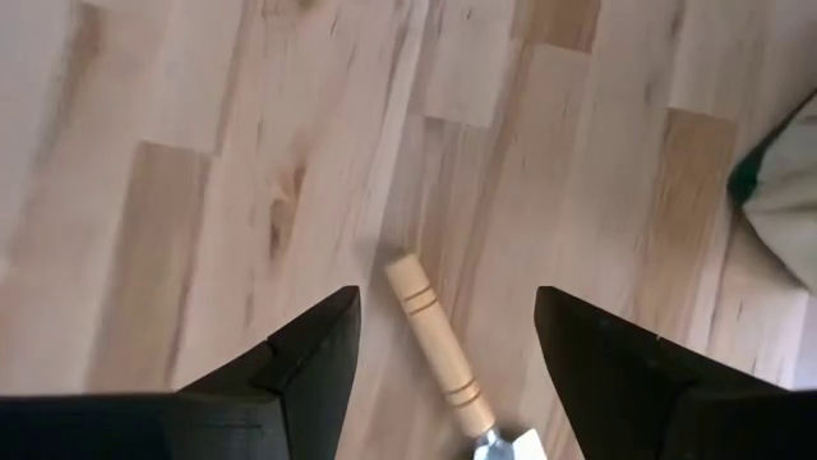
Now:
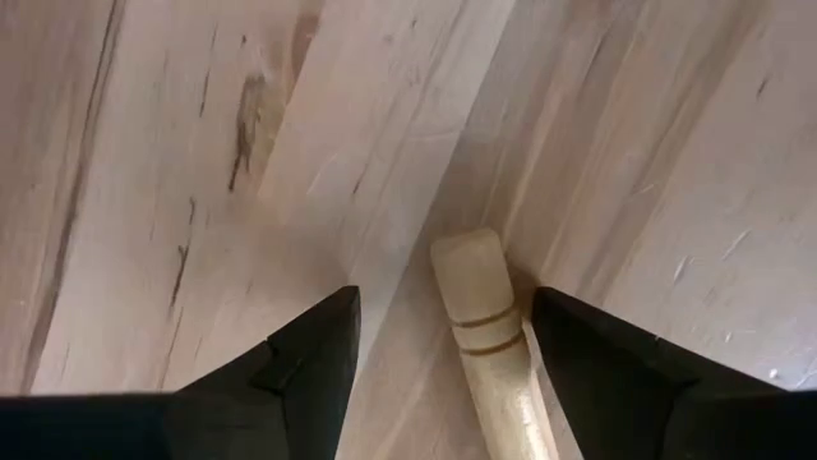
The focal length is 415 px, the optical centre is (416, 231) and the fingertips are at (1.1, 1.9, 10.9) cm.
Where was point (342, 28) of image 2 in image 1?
[318, 171]
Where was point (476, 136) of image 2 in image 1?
[391, 210]
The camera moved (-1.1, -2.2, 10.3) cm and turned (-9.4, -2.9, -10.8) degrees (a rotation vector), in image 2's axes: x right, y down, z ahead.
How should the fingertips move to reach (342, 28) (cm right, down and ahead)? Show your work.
In image 1: (318, 171)
Lens distortion: small
Without the rotation = (318, 171) rotated by (9.4, 2.9, 10.8) degrees = (356, 84)
Disparity in y = 84 − 28 = 56 px
Pixels from centre = 84 − 231 = -147 px
Depth = (focal length × move down − pixels from centre × move ahead) / disparity = (415 × (-2.2) − (-147) × 10.3) / 56 = (-913 − (-1514.1)) / 56 = 601.1 / 56 = 10.7 cm
Right of the camera = (x − centre x) × depth / focal length = (342 − 416) × 10.7 / 415 = -1.9 cm
Down from the camera = (y − centre y) × depth / focal length = (28 − 231) × 10.7 / 415 = -5.2 cm
From the fingertips = (right, down, depth) − fingertips = (-1.9, -5.2, 10.7) − (1.1, 1.9, 10.9) = (-3.0, -7.1, -0.2) cm
Would the fingertips close on that exact spot? no
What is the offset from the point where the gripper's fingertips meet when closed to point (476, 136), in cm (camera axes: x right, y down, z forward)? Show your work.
In image 1: (391, 210)
Lens distortion: small
Without the rotation = (391, 210) rotated by (9.4, 2.9, 10.8) degrees = (423, 139)
Disparity in x = 423 − 476 = -53 px
Pixels from centre = 423 − 416 = 7 px
Depth = (focal length × move right − pixels from centre × move ahead) / disparity = (415 × (-1.1) − 7 × 10.3) / (-53) = (-456.5 − 72.1) / (-53) = -528.6 / (-53) = 10.0 cm
Right of the camera = (x − centre x) × depth / focal length = (476 − 416) × 10.0 / 415 = 1.4 cm
Down from the camera = (y − centre y) × depth / focal length = (136 − 231) × 10.0 / 415 = -2.3 cm
From the fingertips = (right, down, depth) − fingertips = (1.4, -2.3, 10.0) − (1.1, 1.9, 10.9) = (0.3, -4.2, -0.9) cm
Would the fingertips close on that exact spot? no
